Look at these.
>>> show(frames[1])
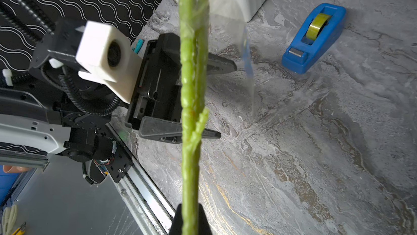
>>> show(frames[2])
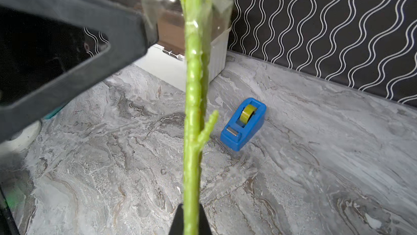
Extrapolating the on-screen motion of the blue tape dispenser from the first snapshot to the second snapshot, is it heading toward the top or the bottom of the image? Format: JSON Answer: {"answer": "the bottom"}
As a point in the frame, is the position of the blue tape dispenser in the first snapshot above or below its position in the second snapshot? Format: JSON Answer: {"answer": "above"}
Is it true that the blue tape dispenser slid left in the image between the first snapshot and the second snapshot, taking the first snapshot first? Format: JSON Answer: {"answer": "yes"}
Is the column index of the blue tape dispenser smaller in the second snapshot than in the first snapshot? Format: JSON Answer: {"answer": "yes"}
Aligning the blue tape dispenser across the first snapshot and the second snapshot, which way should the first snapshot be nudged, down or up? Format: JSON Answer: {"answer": "down"}
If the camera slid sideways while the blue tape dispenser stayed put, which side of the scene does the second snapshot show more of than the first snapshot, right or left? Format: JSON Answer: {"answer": "right"}
